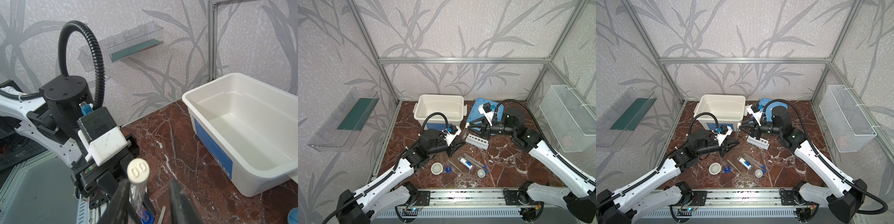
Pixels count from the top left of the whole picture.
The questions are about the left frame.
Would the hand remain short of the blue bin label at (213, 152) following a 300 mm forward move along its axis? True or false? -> false
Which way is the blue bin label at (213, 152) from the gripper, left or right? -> right
